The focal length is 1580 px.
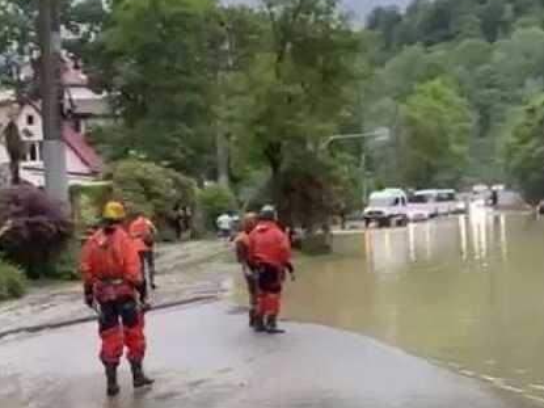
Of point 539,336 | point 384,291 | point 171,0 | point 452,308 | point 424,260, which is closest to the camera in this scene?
point 539,336

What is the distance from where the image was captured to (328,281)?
3190 cm

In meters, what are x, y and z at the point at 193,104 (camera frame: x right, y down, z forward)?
(-3.72, -4.72, 75.16)

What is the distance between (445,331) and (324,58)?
31320 mm

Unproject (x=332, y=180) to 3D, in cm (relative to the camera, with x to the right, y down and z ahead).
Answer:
(180, -70, 4717)

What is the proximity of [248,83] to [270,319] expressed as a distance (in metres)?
30.6

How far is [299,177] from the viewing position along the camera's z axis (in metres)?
46.3

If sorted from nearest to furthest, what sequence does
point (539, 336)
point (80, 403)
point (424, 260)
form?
point (80, 403), point (539, 336), point (424, 260)

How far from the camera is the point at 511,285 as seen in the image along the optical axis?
2891cm

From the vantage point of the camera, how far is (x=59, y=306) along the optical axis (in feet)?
85.1

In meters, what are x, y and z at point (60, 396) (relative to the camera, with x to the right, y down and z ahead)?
(-1.90, 1.73, 14.24)

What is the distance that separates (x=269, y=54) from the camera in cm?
5051

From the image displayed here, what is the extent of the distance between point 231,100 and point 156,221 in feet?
17.3

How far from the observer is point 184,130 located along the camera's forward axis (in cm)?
7478

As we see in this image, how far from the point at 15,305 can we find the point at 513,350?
1157cm

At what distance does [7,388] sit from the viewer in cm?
1508

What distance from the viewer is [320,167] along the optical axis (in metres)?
47.2

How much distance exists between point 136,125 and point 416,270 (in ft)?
143

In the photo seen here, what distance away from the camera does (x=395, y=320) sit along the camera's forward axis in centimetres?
2177

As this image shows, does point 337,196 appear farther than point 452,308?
Yes

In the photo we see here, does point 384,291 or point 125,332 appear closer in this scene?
point 125,332

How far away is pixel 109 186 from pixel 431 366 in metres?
31.0
